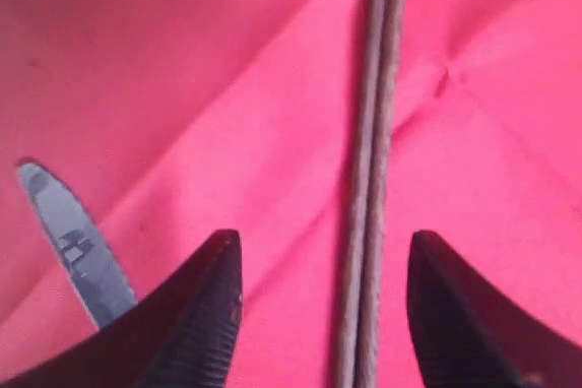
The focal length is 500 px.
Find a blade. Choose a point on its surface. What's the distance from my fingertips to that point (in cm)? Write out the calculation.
Where the fingertips would meet: pixel (320, 259), depth: about 12.0 cm
Blade: pixel (105, 292), depth: about 17.5 cm
Ahead = object depth - fingertip depth = 17.5 - 12.0 = 5.5 cm
Right of the fingertips: about -7.5 cm
Down from the fingertips: about 2.5 cm
Straight-line distance = sqrt(ahead^2 + right^2 + down^2) = sqrt(5.5^2 + (-7.5)^2 + 2.5^2) = 9.6 cm
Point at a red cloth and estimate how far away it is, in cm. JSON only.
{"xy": [181, 41], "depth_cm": 16.6}
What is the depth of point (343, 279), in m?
0.176
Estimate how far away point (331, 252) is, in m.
0.176
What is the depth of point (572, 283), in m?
0.176
